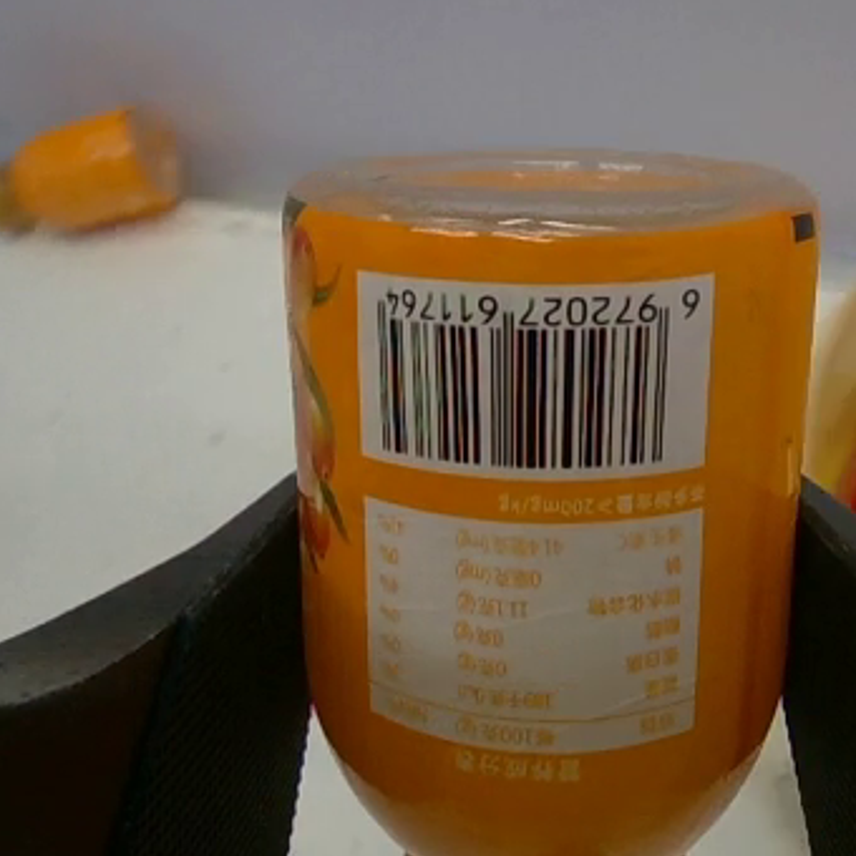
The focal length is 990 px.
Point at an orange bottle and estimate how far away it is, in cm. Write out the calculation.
Pixel: (89, 174)
Edge pixels: (64, 127), (88, 230)
Size in pixels = √((88 - 64)² + (230 - 127)²) = 106 px
Physical size ≈ 6.3 cm
Distance from the camera = focal length × physical size / size in pixels = 990 × 6.3 / 106 = 58.8 cm
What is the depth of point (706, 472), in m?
0.10
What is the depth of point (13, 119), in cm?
65.5
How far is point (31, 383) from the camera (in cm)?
57.0
